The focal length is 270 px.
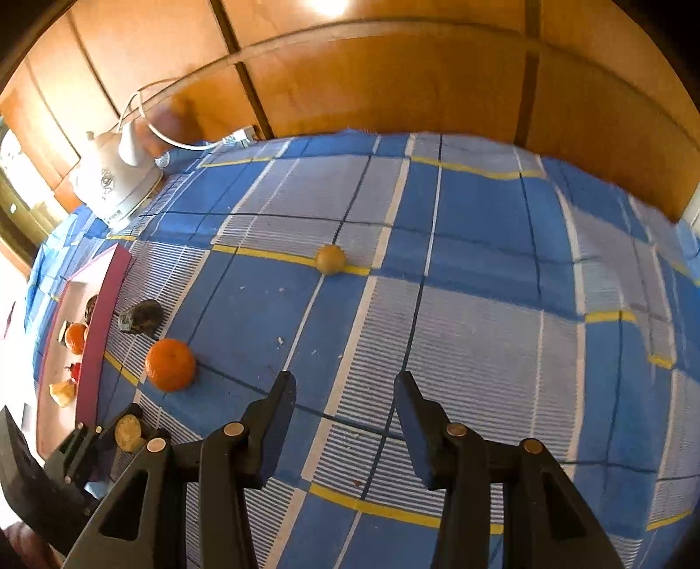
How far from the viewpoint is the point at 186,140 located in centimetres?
40.3

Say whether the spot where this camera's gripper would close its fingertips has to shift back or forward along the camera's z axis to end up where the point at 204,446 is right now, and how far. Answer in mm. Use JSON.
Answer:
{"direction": "back", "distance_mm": 66}

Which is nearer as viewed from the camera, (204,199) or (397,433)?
(397,433)

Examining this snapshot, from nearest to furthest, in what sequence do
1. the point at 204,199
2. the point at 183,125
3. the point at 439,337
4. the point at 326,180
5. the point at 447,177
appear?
the point at 439,337, the point at 447,177, the point at 326,180, the point at 204,199, the point at 183,125

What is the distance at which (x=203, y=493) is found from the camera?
1.84 inches

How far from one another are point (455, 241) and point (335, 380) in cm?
14.2

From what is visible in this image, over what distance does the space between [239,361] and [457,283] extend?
0.170 meters

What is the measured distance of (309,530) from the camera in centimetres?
12.0

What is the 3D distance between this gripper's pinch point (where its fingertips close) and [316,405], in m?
0.047

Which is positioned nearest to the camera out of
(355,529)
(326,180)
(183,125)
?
(355,529)

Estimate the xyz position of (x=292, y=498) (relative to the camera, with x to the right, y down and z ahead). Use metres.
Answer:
(-0.032, 0.119, 0.133)

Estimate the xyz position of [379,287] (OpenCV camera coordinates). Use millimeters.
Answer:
(25, -13, 195)

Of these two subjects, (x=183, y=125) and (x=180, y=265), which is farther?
(x=183, y=125)

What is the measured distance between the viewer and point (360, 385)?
16.4 cm

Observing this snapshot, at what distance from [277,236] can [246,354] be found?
0.373ft

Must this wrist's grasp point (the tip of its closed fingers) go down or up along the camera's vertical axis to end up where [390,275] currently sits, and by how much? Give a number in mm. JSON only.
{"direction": "up", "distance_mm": 59}

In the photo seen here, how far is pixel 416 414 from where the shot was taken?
3.52 inches

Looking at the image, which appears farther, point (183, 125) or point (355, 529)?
point (183, 125)

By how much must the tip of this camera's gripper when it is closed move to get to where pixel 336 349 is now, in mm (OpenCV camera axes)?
(-7, -7, 50)

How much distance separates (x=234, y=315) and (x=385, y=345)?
0.404ft

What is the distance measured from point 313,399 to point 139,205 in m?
0.441

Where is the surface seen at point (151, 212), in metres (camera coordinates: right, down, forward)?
(-0.310, -0.150, 0.331)

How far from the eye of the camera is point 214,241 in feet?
0.838

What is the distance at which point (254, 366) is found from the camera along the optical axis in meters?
0.183

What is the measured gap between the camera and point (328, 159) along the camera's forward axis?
0.287 meters

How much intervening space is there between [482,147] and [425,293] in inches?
9.01

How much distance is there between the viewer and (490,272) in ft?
0.600
